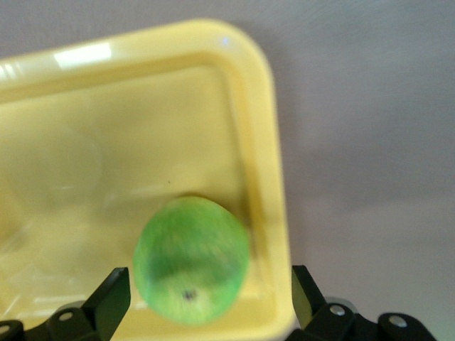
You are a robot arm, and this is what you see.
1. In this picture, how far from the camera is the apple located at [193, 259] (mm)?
The apple located at [193, 259] sits about 166mm away.
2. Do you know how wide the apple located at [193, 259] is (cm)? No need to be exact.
Something like 7cm.
